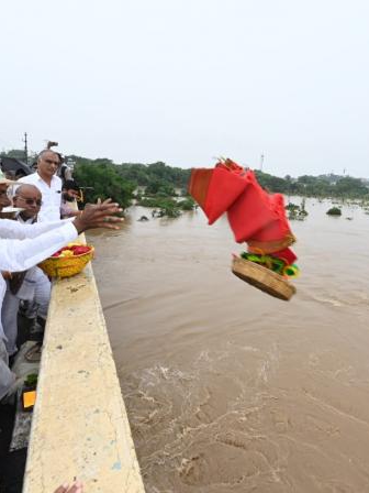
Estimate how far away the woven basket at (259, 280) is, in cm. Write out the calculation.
Edge pixels: (230, 263), (295, 294)
Physical size ≈ 35.2 cm
Apparent size = sqrt((295 - 230)^2 + (294 - 263)^2) = 72 px
Focal length ≈ 340 px
Distance from the camera = focal length * physical size / apparent size = 340 * 35.2 / 72 = 166.2 cm
